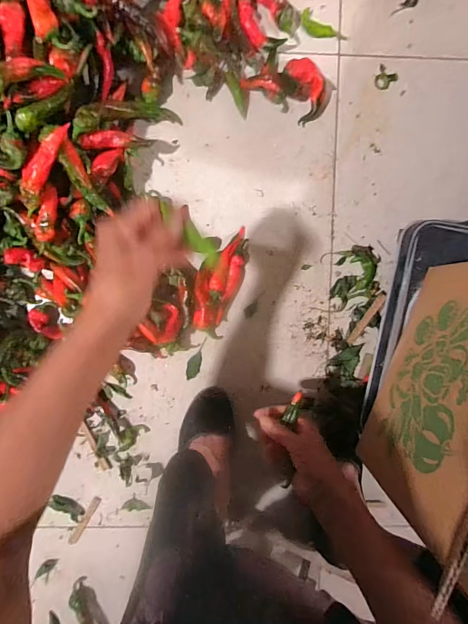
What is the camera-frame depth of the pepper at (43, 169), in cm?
46.3
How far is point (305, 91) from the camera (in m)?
0.529
